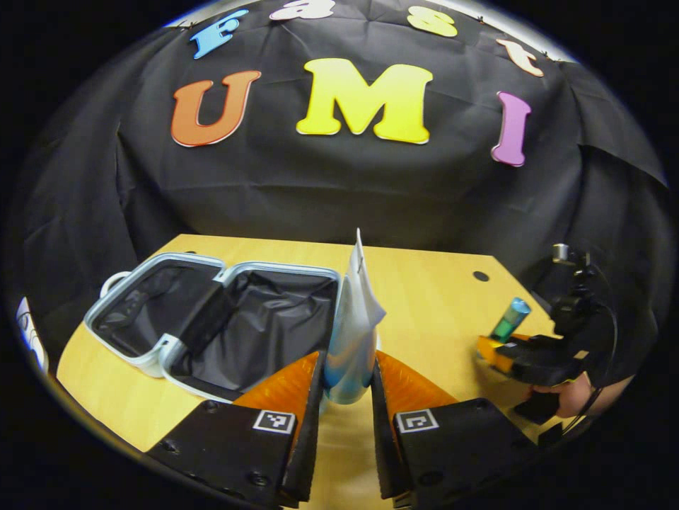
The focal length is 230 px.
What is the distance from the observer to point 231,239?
666 mm

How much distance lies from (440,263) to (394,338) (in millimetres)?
344

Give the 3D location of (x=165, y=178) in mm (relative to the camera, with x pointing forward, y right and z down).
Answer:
(547, -580, -292)

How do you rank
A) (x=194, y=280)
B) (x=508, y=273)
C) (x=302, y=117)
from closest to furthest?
(x=194, y=280), (x=302, y=117), (x=508, y=273)

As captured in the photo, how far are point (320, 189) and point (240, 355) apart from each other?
0.482 metres

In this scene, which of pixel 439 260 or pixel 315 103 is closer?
pixel 315 103

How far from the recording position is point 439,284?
0.517 meters

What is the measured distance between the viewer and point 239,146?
0.519 metres

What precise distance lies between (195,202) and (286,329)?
0.557m

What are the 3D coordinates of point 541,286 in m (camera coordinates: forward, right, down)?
(0.605, 0.775, 0.133)

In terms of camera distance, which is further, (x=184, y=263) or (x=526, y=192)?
(x=526, y=192)

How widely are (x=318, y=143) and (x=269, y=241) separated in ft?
1.161

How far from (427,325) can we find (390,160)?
454 millimetres

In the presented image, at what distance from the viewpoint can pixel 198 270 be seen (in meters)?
0.431

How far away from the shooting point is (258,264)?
427mm

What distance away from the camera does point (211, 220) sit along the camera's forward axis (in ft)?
2.091

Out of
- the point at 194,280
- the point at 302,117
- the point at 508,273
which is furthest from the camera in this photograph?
the point at 508,273

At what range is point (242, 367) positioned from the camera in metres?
0.275

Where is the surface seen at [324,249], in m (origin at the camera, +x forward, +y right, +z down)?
(0.650, -0.044, -0.017)

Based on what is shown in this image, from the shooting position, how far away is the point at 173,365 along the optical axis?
0.717 ft

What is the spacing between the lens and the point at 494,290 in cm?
49.7

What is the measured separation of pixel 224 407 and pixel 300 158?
597mm
